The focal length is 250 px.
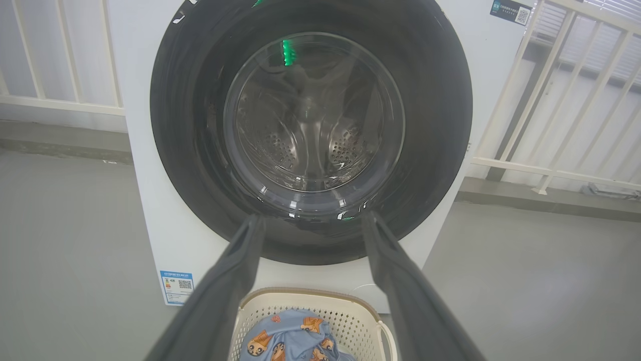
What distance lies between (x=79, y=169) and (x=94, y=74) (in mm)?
411

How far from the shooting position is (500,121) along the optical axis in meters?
1.251

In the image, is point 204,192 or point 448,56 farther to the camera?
point 204,192

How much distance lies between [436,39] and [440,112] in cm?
9.8

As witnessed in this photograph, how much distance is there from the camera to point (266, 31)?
1.057ft

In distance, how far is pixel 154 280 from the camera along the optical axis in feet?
2.078

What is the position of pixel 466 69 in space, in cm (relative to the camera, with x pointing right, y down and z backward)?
(20.2, -14.4, -33.2)

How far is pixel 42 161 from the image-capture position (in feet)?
3.388

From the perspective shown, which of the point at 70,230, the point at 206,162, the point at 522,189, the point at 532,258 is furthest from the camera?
the point at 522,189

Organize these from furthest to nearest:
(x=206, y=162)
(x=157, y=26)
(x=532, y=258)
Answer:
(x=532, y=258) > (x=206, y=162) > (x=157, y=26)

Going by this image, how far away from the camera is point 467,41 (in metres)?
0.352

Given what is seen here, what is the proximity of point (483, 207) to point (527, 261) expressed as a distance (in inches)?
15.70

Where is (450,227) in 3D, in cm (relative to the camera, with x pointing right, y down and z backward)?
(57.1, 23.1, -106.5)

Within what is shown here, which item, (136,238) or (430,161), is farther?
(136,238)

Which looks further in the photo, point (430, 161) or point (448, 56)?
point (430, 161)

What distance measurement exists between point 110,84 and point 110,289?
0.858m

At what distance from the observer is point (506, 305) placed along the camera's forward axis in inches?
28.55

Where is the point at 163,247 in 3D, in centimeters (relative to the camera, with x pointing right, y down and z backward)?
(-30.6, 14.4, -48.2)

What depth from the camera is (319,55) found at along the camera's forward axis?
362mm

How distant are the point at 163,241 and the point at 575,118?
69.00 inches

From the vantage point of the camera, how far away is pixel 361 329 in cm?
51.2

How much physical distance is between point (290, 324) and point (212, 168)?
329mm

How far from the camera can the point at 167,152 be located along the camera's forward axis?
0.366m
